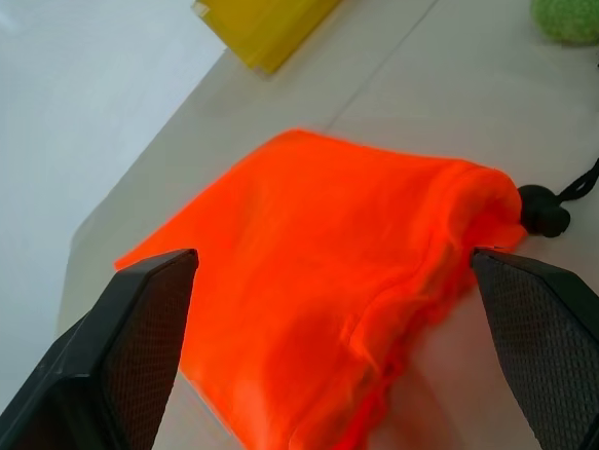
Need to know the nearer one: the surface at (x=582, y=419) or the surface at (x=578, y=100).
Answer:
surface at (x=582, y=419)
Work out how far the surface at (x=124, y=418) is from the camera's viewpoint. (in m) Leave out the unit.
Answer:
0.061
Where along the depth axis is the surface at (x=177, y=295), counting from the camera (m)? Leave out the unit.
Answer:
0.088
